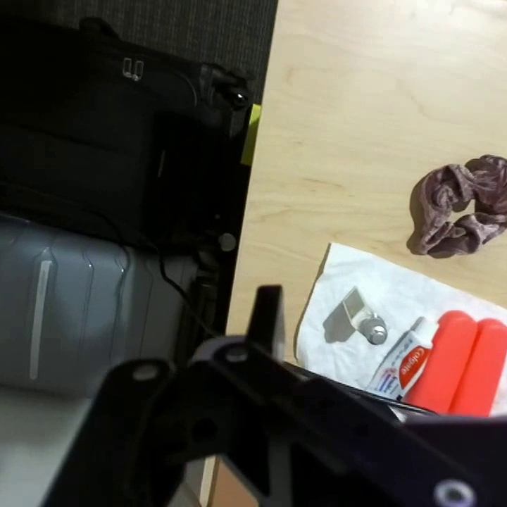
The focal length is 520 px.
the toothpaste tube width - 38 millimetres
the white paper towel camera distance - 494 millimetres
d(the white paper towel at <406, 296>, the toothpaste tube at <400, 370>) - 74 millimetres
